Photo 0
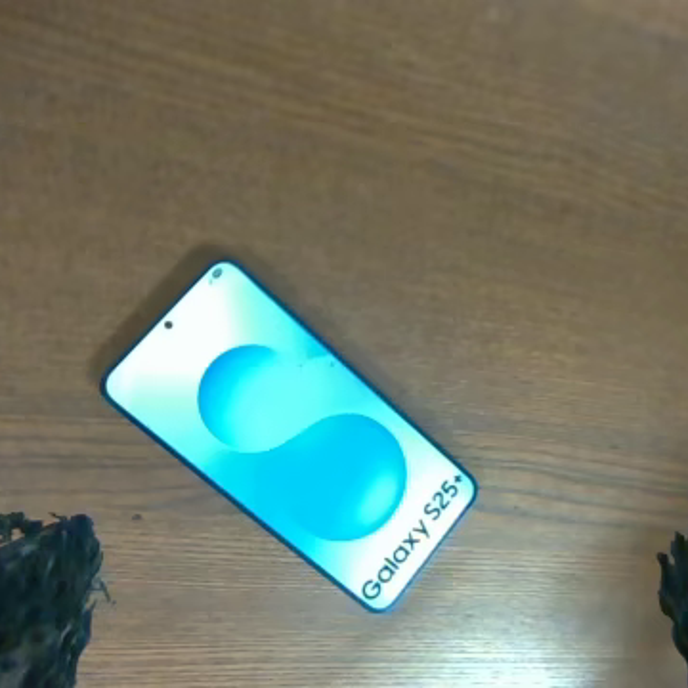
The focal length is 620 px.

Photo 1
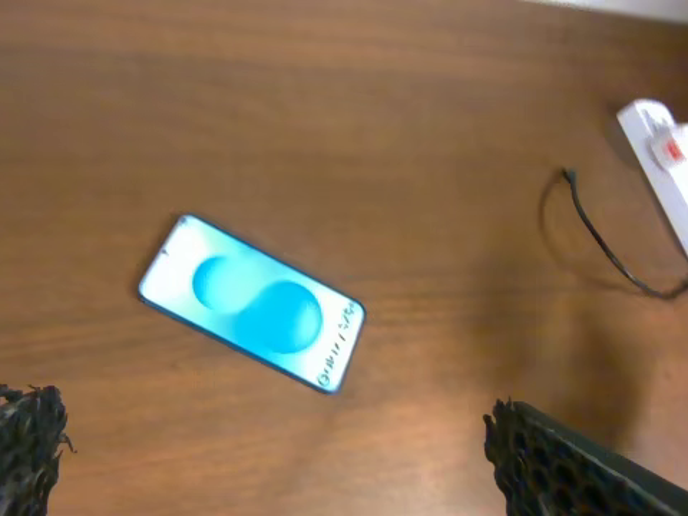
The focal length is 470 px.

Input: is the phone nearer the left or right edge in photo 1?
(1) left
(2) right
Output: (1) left
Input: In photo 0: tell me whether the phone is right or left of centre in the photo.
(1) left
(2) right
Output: (1) left
